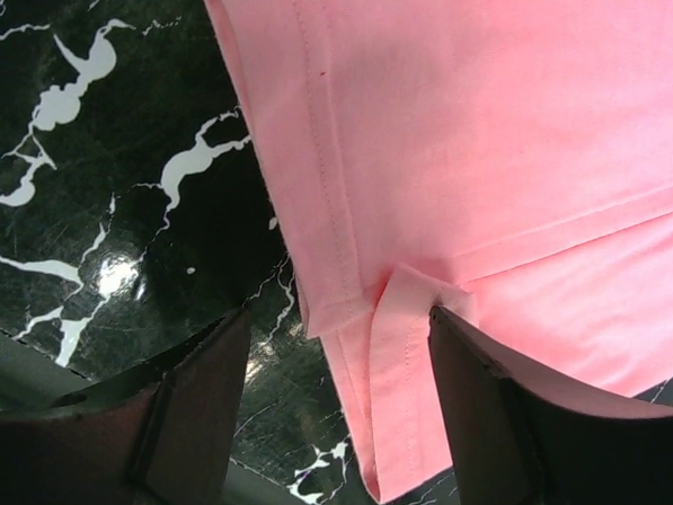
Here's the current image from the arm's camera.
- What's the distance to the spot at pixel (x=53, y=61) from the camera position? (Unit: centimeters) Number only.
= 10.9
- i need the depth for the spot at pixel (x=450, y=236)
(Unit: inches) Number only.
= 6.1
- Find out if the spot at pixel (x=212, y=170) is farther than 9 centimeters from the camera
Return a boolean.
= True
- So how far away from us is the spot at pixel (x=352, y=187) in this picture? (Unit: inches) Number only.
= 5.4
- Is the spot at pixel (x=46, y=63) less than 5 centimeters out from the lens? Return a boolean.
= False
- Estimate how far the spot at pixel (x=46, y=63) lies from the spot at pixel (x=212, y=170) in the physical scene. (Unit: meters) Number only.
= 0.047
